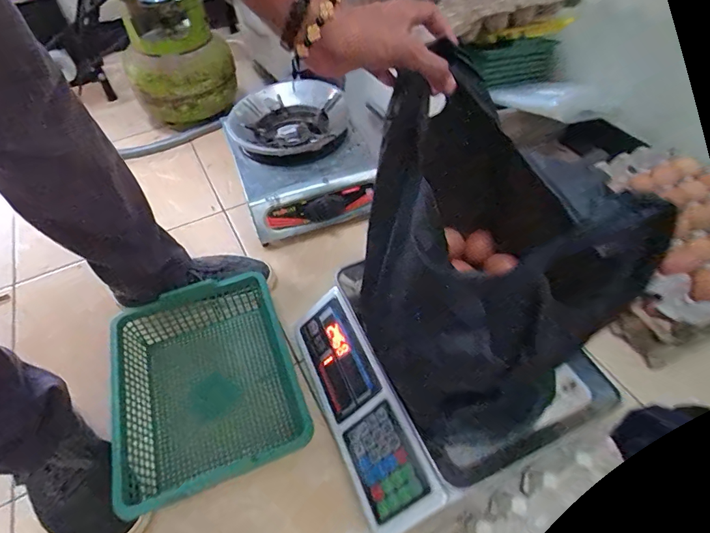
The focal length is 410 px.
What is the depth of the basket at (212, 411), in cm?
59.0
